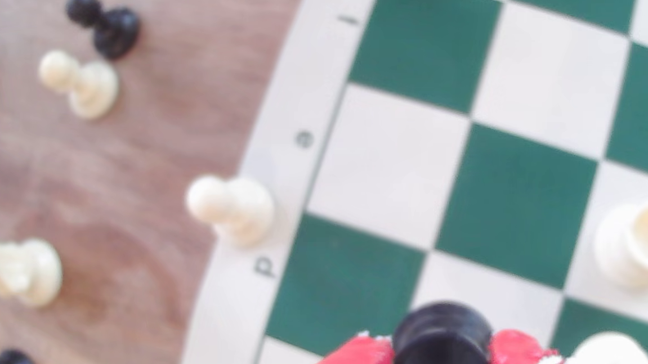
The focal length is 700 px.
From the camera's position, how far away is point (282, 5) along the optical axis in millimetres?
208

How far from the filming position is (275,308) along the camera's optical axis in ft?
0.630

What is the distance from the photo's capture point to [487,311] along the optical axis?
178mm

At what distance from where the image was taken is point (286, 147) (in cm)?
19.9

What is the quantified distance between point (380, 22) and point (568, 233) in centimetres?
8.1

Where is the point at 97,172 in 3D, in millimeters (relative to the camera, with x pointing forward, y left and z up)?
(214, 75, 4)

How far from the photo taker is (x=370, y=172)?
19.2 centimetres

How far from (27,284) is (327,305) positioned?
0.097m

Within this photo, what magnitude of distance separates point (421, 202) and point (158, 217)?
80 millimetres

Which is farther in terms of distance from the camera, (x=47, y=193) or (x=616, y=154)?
(x=47, y=193)

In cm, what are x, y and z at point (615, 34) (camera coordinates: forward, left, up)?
(18.2, -8.2, 4.4)

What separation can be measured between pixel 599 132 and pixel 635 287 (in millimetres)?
44

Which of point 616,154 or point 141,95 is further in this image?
point 141,95

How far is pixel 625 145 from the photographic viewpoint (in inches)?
6.93

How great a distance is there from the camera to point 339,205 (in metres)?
0.193

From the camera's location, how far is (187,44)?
21.3 cm

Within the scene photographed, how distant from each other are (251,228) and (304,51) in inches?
2.14

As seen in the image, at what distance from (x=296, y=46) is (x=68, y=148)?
8.6 cm

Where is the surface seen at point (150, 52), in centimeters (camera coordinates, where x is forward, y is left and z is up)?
(21.7, 5.8, 4.3)

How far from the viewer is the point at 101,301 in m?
0.207
